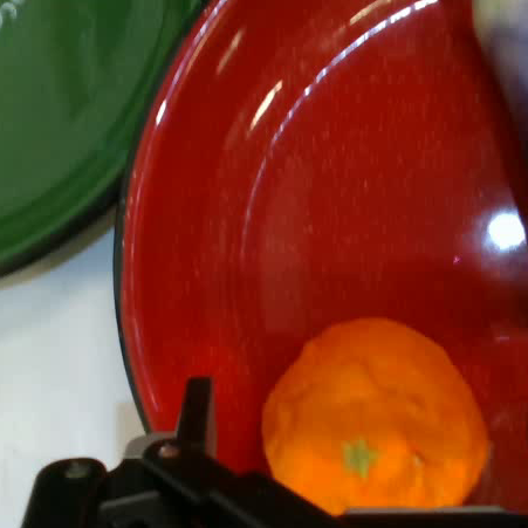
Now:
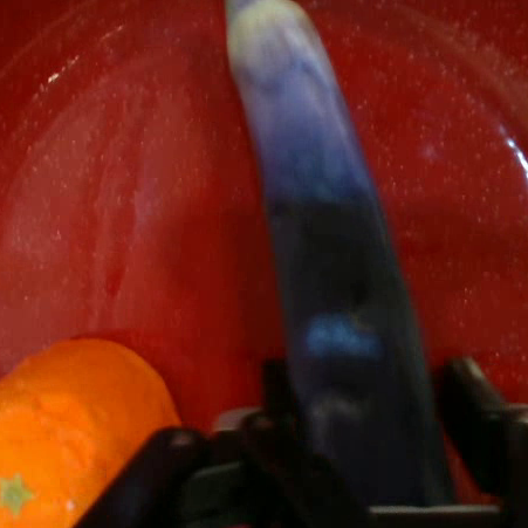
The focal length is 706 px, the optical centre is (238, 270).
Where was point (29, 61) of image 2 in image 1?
[270, 70]
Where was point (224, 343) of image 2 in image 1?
[493, 304]
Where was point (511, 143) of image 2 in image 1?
out of view
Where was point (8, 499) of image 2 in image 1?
[355, 462]
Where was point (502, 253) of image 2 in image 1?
out of view
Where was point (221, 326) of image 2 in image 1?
[488, 288]
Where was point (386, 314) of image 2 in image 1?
out of view
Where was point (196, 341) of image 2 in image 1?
[463, 307]
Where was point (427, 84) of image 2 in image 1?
out of view
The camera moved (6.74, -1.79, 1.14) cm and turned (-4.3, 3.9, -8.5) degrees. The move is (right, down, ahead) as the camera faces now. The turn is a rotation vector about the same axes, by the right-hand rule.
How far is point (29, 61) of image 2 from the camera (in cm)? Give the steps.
In image 1: (270, 70)
Lens distortion: small
Corrected for the turn = (270, 70) rotated by (4.3, -3.9, 8.5) degrees = (256, 16)
Disparity in x = 256 - 29 = 227 px
Pixels from centre = 256 - 238 = 18 px
Depth = (focal length * move right - pixels from centre * move ahead) / disparity = (706 * 6.74 - 18 * 1.14) / 227 = (4758.44 - 20.52) / 227 = 4737.92 / 227 = 20.9 cm
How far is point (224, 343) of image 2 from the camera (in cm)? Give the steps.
In image 1: (493, 304)
Lens distortion: small
Corrected for the turn = (493, 304) rotated by (4.3, -3.9, 8.5) degrees = (436, 284)
Disparity in x = 436 - 224 = 212 px
Pixels from centre = 436 - 238 = 198 px
Depth = (focal length * move right - pixels from centre * move ahead) / disparity = (706 * 6.74 - 198 * 1.14) / 212 = (4758.44 - 225.72) / 212 = 4532.72 / 212 = 21.4 cm
